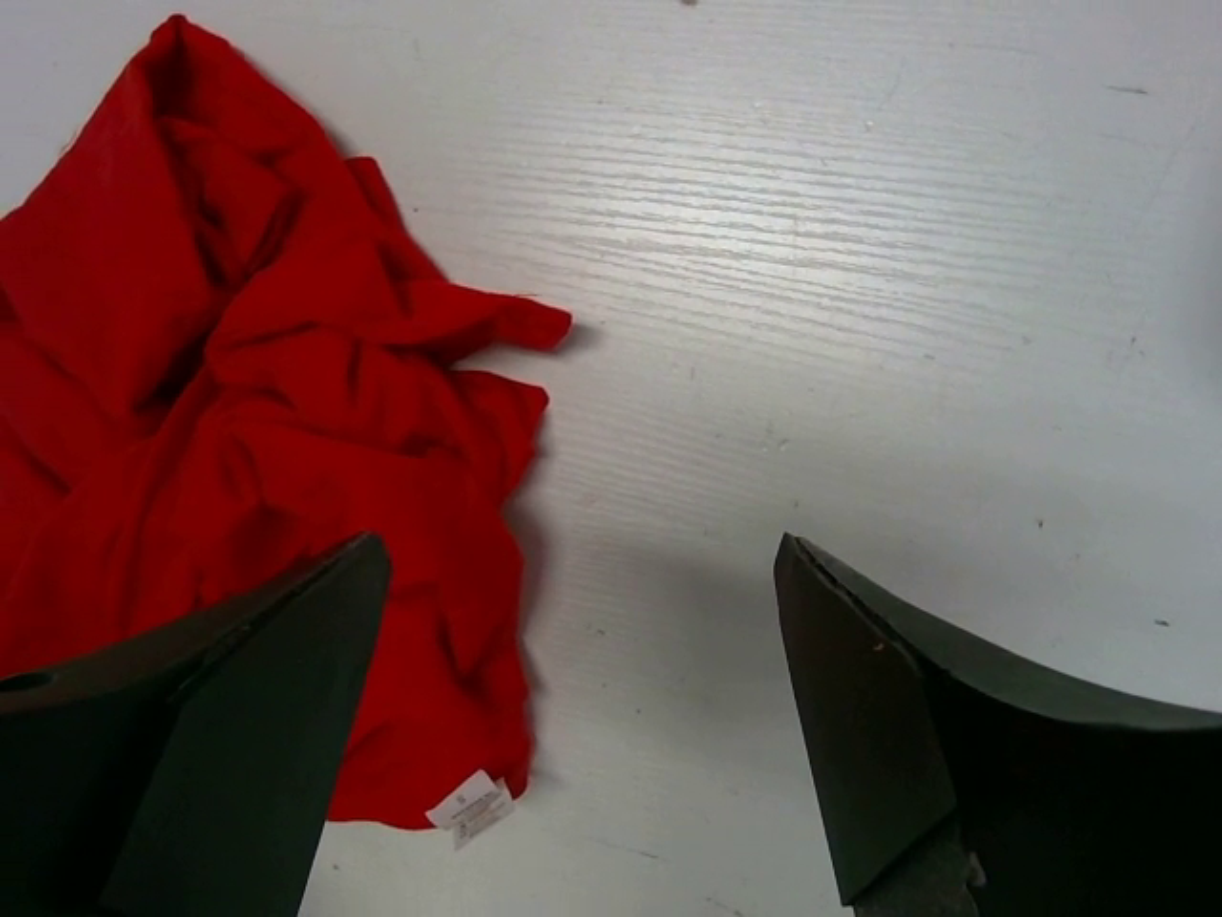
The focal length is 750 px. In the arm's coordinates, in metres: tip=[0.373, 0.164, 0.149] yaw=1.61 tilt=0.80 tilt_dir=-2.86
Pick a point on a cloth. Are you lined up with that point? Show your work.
Cloth: pixel (235, 396)
Where the gripper would land, going straight down: (680, 473)
Offset right in the image ≈ -0.160 m
Offset up in the image ≈ 0.027 m
Image right, in the arm's axes = (cos(yaw), sin(yaw)) = (cos(1.61), sin(1.61)) = (-0.039, 0.999)
Image up, in the arm's axes = (-sin(yaw), cos(yaw)) = (-0.999, -0.039)
Move = offset right × image right + offset up × image up = -0.160 × (-0.039, 0.999) + 0.027 × (-0.999, -0.039) = (-0.021, -0.161) m
New position = tip + move = (0.373, 0.164) + (-0.021, -0.161) = (0.352, 0.003) m
Distance to move = √((-0.021)² + (-0.161)²) = 0.162 m
Lined up (within 0.02 m)? 0.162 ≥ 0.02, so no
